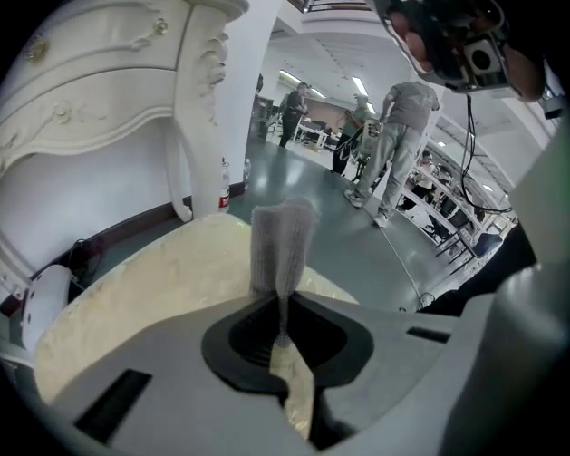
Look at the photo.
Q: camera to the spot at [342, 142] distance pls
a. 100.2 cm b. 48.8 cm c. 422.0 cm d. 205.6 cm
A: d
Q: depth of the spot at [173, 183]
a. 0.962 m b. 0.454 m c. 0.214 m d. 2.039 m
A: b
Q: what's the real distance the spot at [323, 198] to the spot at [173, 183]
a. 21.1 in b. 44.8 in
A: b
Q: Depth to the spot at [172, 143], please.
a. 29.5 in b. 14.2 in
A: b
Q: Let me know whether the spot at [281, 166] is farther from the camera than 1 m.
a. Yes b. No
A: a
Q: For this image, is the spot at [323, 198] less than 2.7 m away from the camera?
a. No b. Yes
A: b
